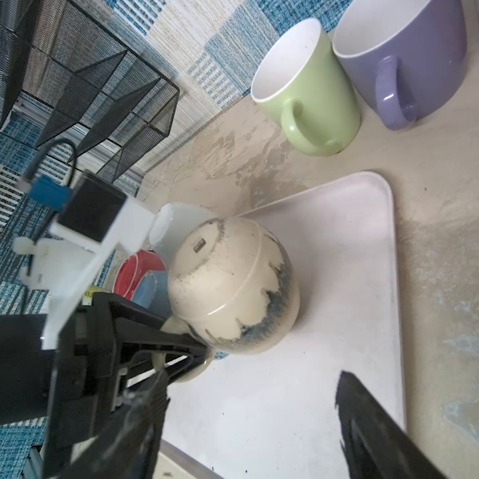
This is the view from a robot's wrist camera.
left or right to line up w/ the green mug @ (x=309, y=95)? Right.
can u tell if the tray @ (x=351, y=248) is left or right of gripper Right.
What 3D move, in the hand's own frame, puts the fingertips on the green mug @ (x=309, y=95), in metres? 0.050 metres right, 0.086 metres up, 0.212 metres forward.
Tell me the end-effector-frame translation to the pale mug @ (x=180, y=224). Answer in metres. 0.082 metres left, 0.032 metres down, 0.208 metres forward.
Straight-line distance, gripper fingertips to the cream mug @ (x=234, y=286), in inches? 3.7 inches.
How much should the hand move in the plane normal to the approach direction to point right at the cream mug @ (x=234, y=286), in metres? 0.014 metres left, 0.024 metres down.
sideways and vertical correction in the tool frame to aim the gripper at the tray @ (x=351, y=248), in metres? 0.088 metres right, 0.031 metres down.
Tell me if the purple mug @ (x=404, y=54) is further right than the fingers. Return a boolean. True
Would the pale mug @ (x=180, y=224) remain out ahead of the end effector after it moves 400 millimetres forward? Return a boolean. False
